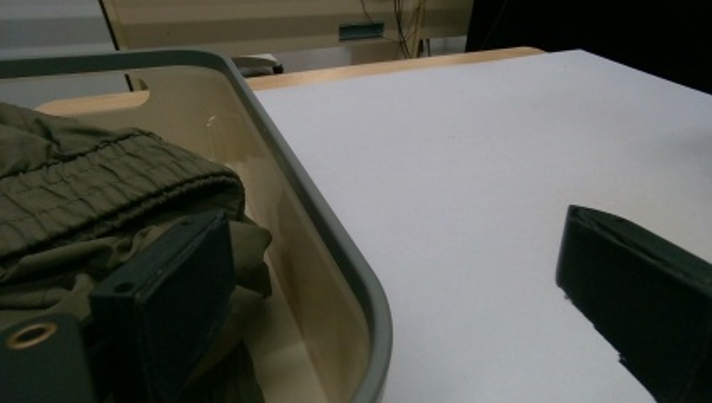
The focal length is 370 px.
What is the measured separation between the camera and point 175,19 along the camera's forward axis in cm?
122.8

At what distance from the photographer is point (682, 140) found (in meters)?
0.388

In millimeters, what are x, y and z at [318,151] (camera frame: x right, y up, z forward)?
(-34, 45, 327)

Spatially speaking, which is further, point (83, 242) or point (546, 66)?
point (546, 66)

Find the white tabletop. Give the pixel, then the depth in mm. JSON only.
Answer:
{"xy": [502, 168], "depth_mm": 323}

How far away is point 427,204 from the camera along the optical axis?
27.8 centimetres

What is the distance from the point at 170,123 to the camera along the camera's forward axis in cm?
26.9

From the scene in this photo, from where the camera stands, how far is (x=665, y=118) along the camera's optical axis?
0.430 meters

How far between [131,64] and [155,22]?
1.210 m

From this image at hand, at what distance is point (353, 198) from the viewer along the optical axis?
0.278 meters

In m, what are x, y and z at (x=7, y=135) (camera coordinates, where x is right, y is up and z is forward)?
(-0.143, 0.027, 0.148)

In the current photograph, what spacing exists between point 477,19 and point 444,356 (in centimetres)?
159.0

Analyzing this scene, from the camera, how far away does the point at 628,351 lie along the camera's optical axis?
2.85 inches

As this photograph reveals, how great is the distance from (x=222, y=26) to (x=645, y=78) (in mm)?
1277

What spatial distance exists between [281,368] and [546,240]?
0.194 metres

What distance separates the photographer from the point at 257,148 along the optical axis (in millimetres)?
196

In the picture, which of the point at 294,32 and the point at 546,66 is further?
the point at 294,32

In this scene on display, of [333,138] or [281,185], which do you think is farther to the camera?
[333,138]
